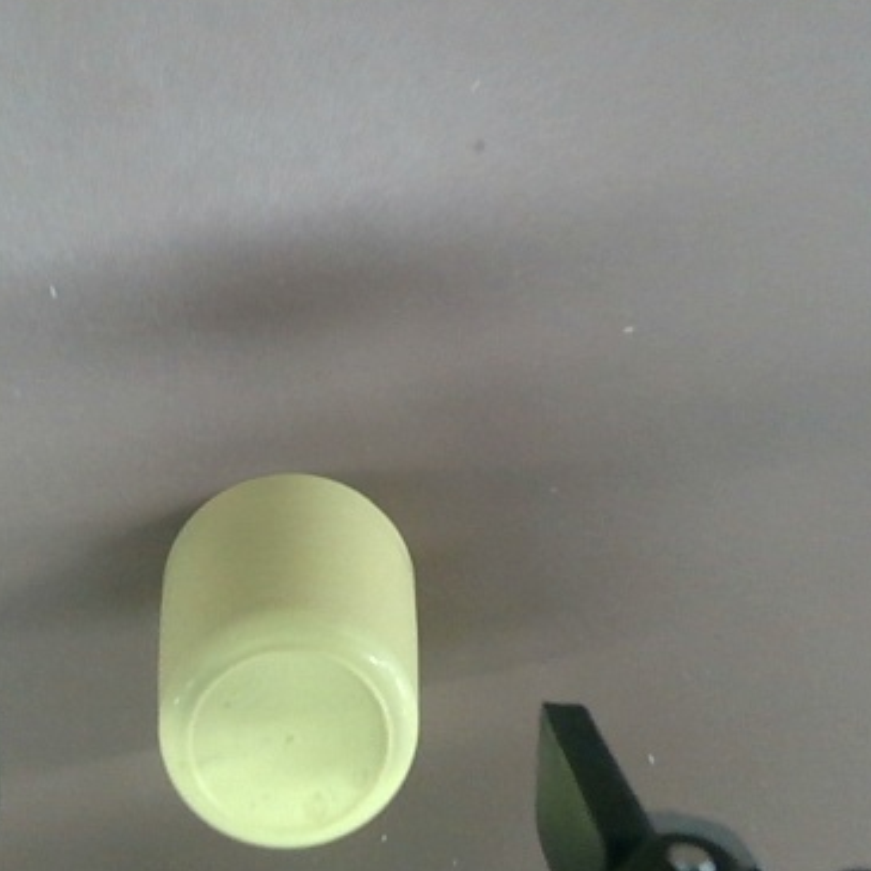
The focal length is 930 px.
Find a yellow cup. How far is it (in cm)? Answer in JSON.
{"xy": [287, 669], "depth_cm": 19.7}
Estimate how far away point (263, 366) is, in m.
0.271
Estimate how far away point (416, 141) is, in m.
0.263
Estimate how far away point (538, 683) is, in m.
0.291
